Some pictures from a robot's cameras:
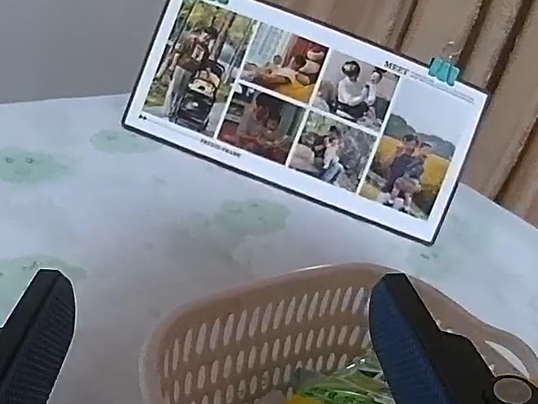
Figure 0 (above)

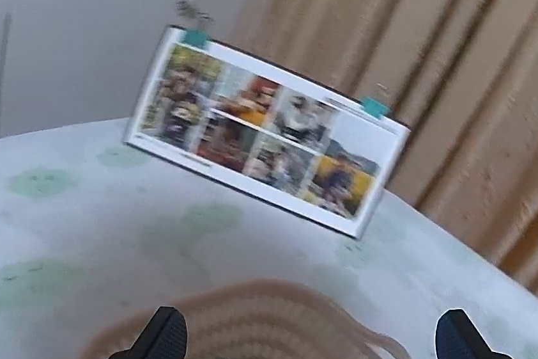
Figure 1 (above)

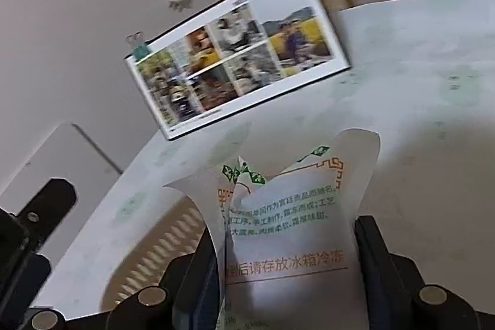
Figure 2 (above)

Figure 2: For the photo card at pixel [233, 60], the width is 13.8 centimeters.
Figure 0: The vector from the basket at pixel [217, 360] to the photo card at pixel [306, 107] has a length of 29.1 centimeters.
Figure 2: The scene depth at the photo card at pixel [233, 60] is 46.7 centimeters.
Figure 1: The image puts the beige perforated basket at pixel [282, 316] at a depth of 23.0 centimeters.
